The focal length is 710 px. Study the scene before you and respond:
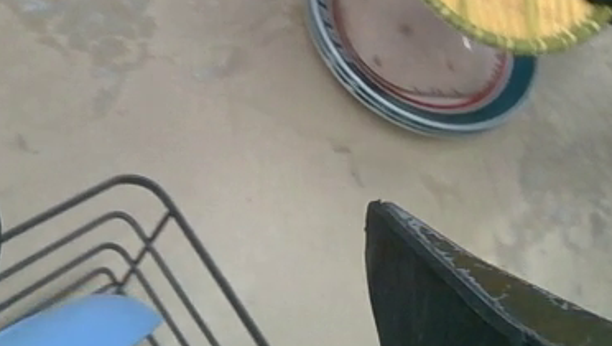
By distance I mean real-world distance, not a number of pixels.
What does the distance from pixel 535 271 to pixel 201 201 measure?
0.26 metres

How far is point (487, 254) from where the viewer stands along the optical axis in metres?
0.55

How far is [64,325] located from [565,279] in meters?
0.43

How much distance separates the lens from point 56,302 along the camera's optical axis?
413mm

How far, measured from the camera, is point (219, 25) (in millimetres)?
535

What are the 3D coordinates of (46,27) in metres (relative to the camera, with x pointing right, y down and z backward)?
(-0.183, -0.102, -0.476)

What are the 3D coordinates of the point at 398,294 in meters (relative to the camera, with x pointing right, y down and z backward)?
(0.015, 0.020, -0.127)

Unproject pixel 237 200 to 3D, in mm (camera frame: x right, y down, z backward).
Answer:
(-48, 18, -486)

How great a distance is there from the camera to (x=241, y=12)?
0.55m

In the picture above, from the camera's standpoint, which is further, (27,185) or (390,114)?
(390,114)

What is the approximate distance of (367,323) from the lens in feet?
1.61

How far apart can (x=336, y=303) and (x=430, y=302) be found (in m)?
0.38

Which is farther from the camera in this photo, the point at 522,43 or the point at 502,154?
the point at 502,154

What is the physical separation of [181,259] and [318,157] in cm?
13.0

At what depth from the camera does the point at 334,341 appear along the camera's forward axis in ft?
1.56

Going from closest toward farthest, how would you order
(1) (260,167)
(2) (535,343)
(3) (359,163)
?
(2) (535,343)
(1) (260,167)
(3) (359,163)

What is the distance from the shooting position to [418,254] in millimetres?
115

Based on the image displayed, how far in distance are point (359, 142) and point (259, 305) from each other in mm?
150

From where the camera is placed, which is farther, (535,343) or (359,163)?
(359,163)

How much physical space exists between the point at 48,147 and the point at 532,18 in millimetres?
311

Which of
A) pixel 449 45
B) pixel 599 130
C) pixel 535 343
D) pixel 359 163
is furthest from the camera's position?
pixel 599 130

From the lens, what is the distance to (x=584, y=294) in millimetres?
572

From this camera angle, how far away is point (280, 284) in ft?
1.56
